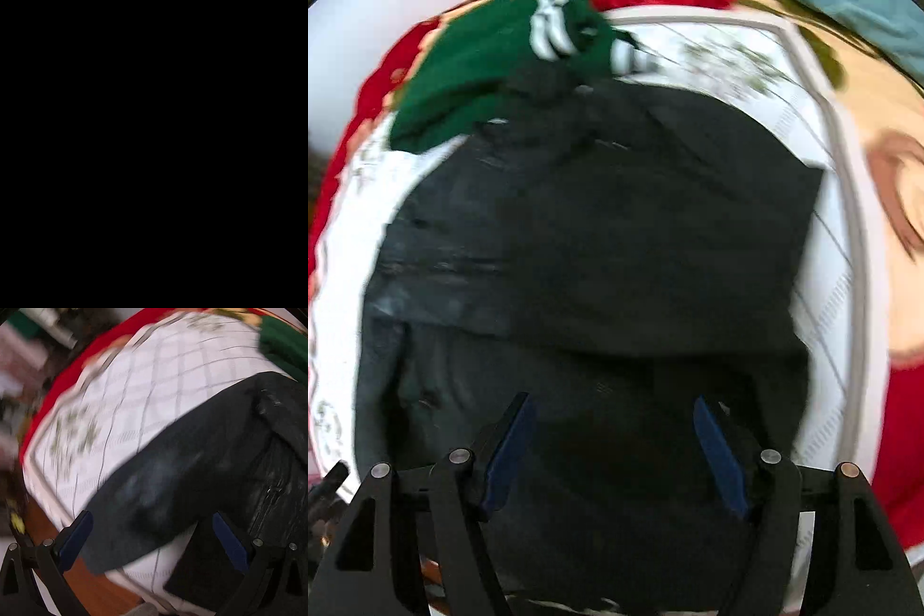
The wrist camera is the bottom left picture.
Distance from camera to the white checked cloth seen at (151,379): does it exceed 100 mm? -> yep
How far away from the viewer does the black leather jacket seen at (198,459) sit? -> 18.0 cm
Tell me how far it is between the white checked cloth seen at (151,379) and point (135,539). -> 27.4 cm
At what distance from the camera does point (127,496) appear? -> 19.4 cm
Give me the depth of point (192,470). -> 18.0 cm
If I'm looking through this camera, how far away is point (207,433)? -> 18.5 cm
